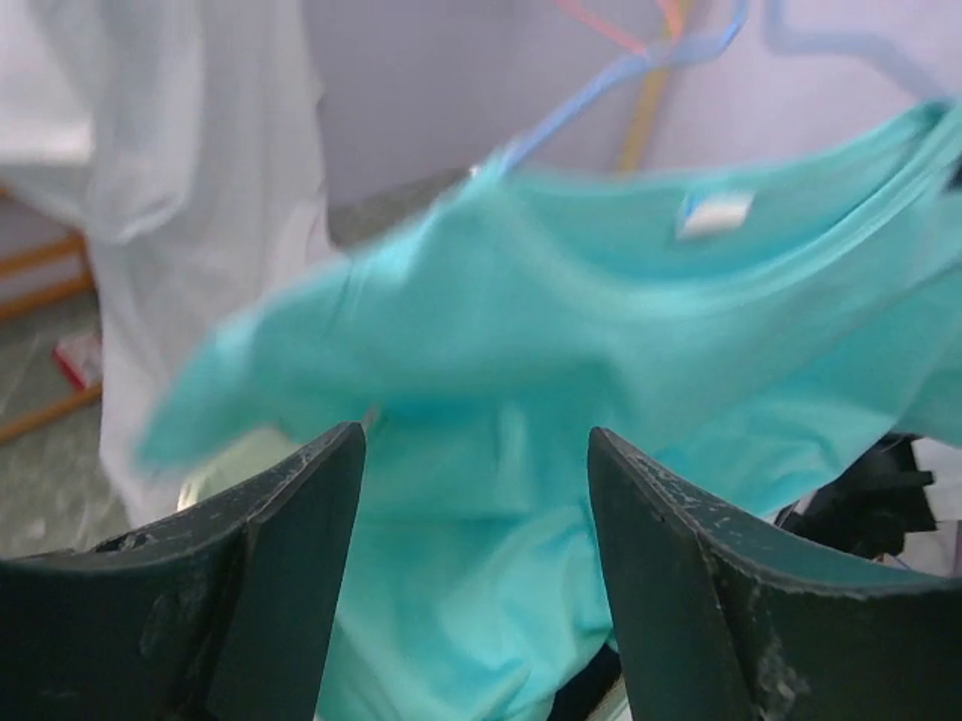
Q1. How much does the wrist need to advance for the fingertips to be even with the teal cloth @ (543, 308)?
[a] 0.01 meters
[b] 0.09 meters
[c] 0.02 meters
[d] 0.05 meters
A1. b

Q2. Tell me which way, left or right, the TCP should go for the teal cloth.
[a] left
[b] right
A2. b

